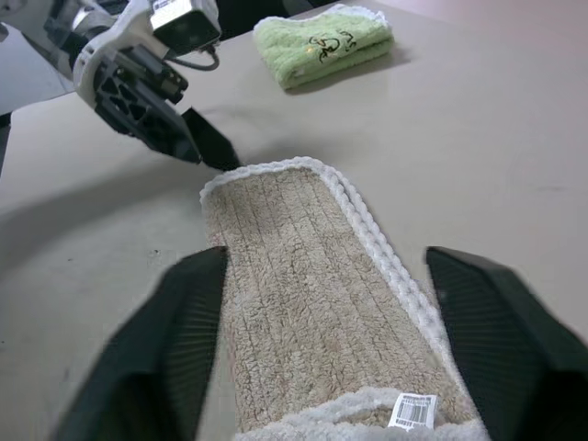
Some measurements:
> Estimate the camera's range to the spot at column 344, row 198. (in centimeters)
27.0cm.
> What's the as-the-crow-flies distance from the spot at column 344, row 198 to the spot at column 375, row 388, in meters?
0.138m.
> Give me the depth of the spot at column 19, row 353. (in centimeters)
22.7cm.
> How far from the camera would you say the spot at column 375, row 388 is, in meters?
0.170m.
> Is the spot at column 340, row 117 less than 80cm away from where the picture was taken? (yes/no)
Yes.
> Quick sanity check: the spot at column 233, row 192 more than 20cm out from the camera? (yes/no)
Yes.
